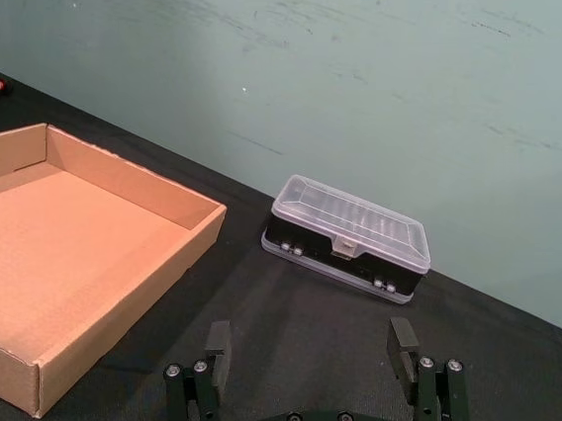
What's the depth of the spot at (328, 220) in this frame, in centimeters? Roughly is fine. 37
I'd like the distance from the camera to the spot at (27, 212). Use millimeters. 315
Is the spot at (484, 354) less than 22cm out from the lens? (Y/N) N
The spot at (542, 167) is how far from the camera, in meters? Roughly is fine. 0.60
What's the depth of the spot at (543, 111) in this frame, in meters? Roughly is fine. 0.57
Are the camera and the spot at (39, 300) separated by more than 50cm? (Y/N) N
